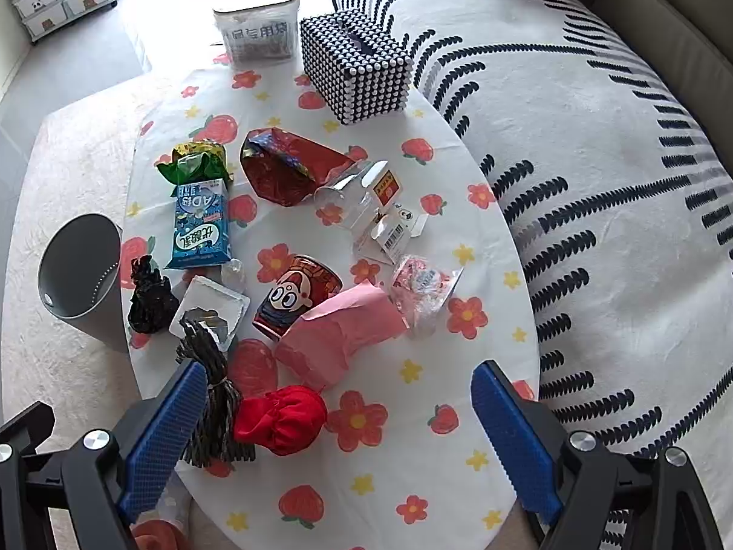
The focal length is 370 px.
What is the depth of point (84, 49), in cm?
141.2
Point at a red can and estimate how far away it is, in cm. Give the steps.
Pixel: (307, 284)
Edge pixels: (272, 339), (322, 264)
Size in pixels = sqrt((322 - 272)**2 + (339 - 264)**2) = 90 px
Real size ~ 9.3 cm
Depth = focal length * real size / size in pixels = 370 * 9.3 / 90 = 38.2 cm
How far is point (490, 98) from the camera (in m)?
0.568
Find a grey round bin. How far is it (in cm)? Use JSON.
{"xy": [78, 284], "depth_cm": 72.2}
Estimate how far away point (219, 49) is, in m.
1.121
